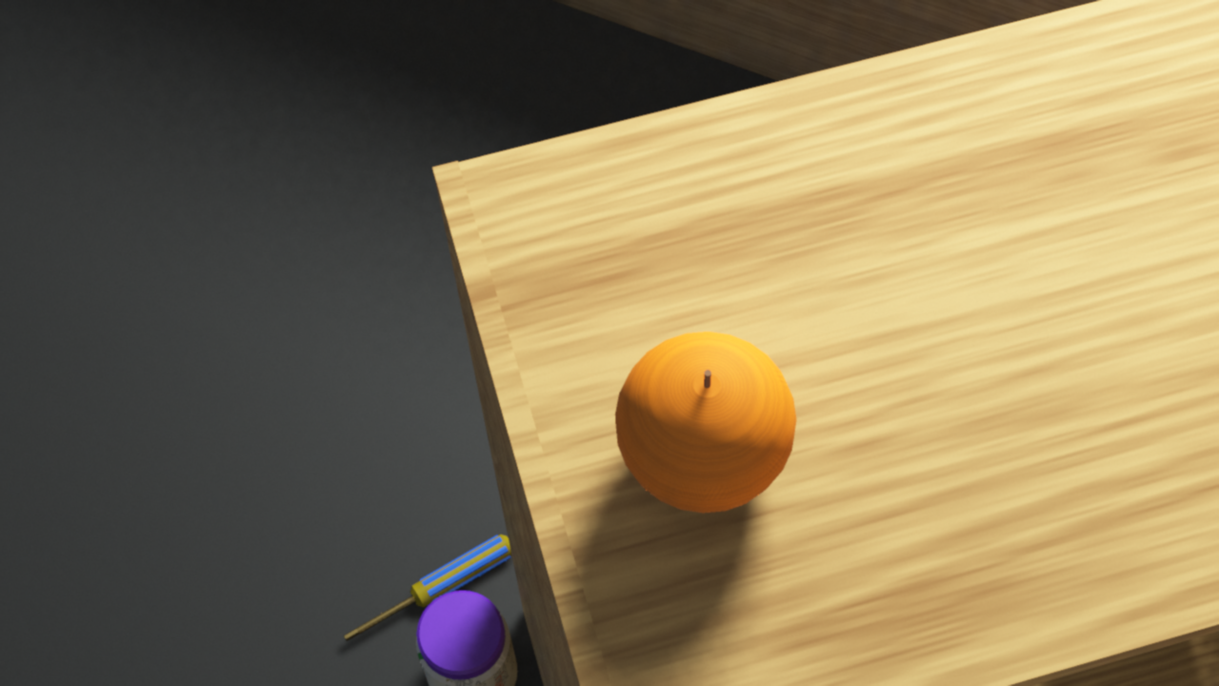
Tell me the distance from the viewpoint to the surface at 1079,0. Report lengths in cm. Round it. Leave out the unit. 127
depth of the screwdriver at 448,578
Report lengths in cm. Round it. Leave out the unit. 129
I want to know how far the jar at 465,642 is from the surface at 388,329. Report lengths in cm. Round it. Leave out the unit. 30
